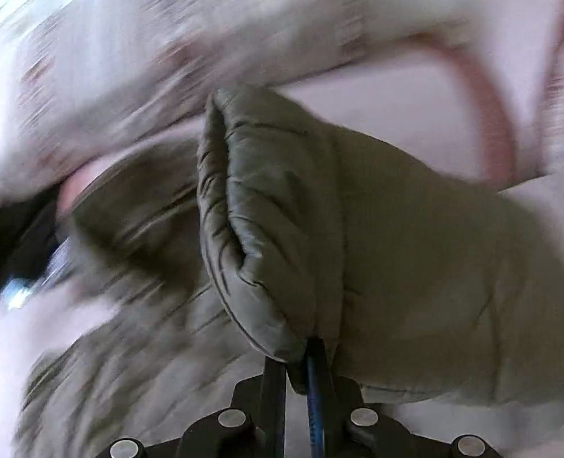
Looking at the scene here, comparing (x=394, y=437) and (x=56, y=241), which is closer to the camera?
(x=394, y=437)

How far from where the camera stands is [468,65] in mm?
493

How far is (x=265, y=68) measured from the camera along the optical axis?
48.2 cm

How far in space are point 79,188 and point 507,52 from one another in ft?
2.620

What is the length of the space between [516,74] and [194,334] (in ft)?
2.100

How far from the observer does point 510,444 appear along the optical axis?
20.7 cm

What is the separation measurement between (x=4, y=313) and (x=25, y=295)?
0.070 m

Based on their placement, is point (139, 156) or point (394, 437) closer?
point (394, 437)

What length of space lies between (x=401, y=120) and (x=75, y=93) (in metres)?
0.510

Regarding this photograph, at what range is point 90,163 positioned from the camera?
21.65 inches

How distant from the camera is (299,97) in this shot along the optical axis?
1.632 feet

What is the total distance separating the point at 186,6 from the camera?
434mm

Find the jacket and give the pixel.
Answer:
(296, 231)

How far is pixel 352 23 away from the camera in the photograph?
43.3 centimetres

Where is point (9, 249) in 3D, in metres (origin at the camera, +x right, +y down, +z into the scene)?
(-0.627, 0.032, 0.619)

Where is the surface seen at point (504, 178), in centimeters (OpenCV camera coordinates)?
(37.1, -9.2, 49.5)

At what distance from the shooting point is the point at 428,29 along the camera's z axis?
605 mm

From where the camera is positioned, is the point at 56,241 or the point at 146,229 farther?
the point at 56,241
